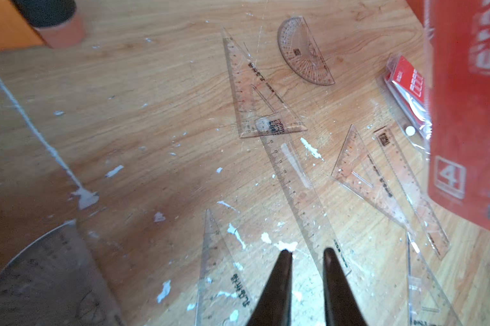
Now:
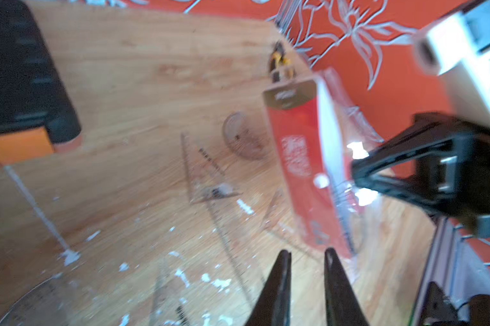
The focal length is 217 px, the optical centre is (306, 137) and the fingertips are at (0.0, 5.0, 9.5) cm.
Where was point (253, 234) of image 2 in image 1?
[323, 185]
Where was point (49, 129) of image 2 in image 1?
out of view
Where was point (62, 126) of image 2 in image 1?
out of view
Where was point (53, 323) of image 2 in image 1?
[71, 288]
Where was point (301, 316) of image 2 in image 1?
[385, 293]
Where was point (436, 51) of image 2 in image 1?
out of view
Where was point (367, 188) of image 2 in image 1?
out of view
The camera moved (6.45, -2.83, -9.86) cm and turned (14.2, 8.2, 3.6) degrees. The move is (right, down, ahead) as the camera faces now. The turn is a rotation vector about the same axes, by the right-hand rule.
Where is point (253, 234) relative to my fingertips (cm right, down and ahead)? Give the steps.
In image 1: (323, 185)
Lens distortion: small
Without the rotation = (323, 185) rotated by (-14.2, -8.2, -3.6) degrees = (297, 246)
Shift in x = 297 − 253 = 44 px
Pixels from centre = 297 − 306 = -9 px
Depth = (focal length × move right − pixels from centre × move ahead) ÷ shift = (217 × 6.45 − (-9) × (-9.86)) ÷ 44 = (1399.65 − 88.74) ÷ 44 = 1310.91 ÷ 44 = 29.8 cm
Right of the camera ≈ -7.2 cm
Down from the camera ≈ 12.5 cm
From the fingertips = (right, down, depth) − fingertips = (-7.2, 12.5, 29.8) − (0.0, 5.0, 9.5) = (-7.2, 7.5, 20.3) cm
Between the fingers? no
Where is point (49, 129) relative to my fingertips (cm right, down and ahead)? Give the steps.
In image 1: out of view, so can't triangulate
Depth ≈ 20.2 cm
Right of the camera ≈ -24.0 cm
Down from the camera ≈ -0.6 cm
From the fingertips = (right, down, depth) − fingertips = (-24.0, -0.6, 20.2) − (0.0, 5.0, 9.5) = (-24.0, -5.6, 10.7) cm
Between the fingers? no
